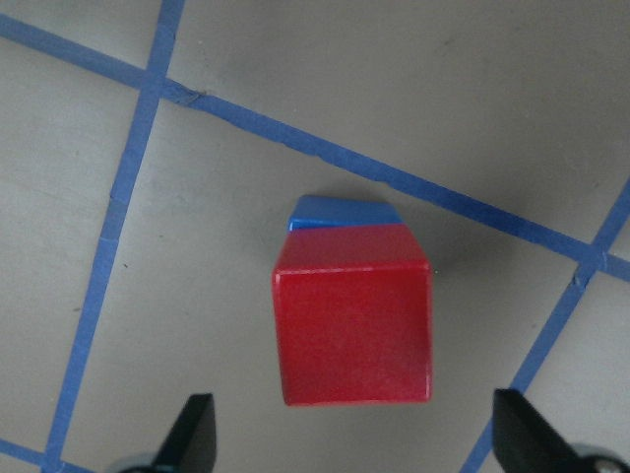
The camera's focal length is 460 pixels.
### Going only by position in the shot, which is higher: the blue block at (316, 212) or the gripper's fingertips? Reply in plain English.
In the shot, the blue block at (316, 212) appears higher than the gripper's fingertips.

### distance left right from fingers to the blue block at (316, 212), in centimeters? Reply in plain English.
The side offset from the fingertips to the blue block at (316, 212) works out to 1.2 cm to the left.

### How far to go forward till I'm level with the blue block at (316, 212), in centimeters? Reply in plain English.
Measured along the approach axis, the fingertips are short of the blue block at (316, 212) by 4.7 cm.

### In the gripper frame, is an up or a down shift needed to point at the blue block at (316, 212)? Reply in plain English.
For pointing at the blue block at (316, 212), the required vertical shift in the tool frame is up.

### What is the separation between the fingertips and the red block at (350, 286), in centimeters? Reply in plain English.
Right now, the red block at (350, 286) is 4.6 cm from the gripper tips.

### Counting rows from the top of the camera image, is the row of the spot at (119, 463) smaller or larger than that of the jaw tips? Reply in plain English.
The row number is larger for the spot at (119, 463).

